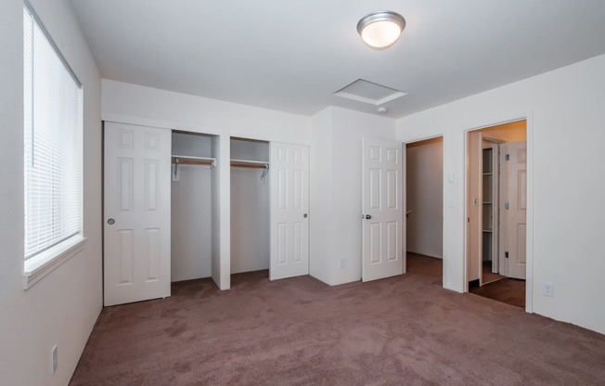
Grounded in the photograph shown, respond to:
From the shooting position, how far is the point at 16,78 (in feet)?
3.71

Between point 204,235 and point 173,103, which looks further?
point 204,235

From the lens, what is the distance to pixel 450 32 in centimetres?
208

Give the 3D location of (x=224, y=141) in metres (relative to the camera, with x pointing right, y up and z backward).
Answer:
(-0.99, 0.65, -3.51)

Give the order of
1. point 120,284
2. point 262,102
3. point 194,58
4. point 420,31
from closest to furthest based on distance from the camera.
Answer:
point 420,31 < point 194,58 < point 120,284 < point 262,102

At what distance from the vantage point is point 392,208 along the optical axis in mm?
4117

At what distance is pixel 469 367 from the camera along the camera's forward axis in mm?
1931

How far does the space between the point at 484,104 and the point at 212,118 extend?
3.25m

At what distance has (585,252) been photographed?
2480mm

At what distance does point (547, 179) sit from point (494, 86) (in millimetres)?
1129

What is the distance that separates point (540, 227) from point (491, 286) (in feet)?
4.51

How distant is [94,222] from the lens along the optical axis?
98.3 inches

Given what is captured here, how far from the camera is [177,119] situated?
3.29 m

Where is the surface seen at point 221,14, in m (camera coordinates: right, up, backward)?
(-0.55, 1.21, -1.89)

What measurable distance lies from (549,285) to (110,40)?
447 centimetres

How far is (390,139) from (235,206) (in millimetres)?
2551

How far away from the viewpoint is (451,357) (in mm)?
2049

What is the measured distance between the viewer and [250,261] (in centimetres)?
430

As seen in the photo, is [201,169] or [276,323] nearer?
[276,323]

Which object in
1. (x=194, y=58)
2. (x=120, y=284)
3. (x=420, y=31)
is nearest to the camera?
(x=420, y=31)

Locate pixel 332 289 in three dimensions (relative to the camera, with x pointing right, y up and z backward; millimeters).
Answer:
(380, -1222, -3512)

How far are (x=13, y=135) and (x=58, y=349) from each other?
1.25 metres

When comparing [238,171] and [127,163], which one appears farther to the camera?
[238,171]
